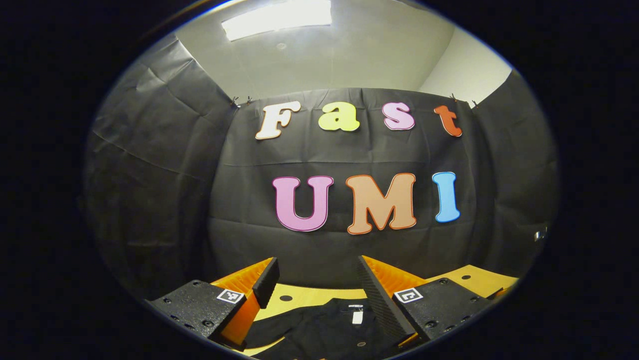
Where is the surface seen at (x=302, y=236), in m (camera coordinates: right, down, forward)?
(-0.078, 0.290, 0.671)

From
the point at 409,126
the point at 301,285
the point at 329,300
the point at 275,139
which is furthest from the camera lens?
the point at 275,139

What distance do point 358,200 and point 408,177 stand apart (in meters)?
0.266

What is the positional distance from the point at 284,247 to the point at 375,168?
589mm

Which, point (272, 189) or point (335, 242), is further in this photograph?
point (272, 189)

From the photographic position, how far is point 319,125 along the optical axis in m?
0.829

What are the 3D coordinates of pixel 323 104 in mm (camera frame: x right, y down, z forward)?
(23, -528, 873)

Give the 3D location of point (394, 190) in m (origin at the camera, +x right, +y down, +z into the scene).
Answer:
(0.334, 0.050, 0.651)

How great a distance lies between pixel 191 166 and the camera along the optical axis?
0.613 meters

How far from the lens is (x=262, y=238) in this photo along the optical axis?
0.685 m

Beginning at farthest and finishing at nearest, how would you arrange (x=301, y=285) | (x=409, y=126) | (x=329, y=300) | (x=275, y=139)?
(x=275, y=139)
(x=409, y=126)
(x=301, y=285)
(x=329, y=300)

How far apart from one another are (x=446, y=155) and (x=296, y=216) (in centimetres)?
84.2

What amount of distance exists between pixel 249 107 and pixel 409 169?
1170 mm

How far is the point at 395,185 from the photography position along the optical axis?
654mm

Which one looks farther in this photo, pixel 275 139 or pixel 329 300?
pixel 275 139

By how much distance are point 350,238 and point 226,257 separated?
66.7cm

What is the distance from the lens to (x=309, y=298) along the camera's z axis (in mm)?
472

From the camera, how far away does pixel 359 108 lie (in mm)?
807

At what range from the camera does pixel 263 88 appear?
2.003 meters

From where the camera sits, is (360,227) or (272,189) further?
(272,189)

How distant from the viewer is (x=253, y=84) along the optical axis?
1884 millimetres

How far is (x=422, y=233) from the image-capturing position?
1.934ft

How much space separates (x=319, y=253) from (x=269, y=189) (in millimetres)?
424
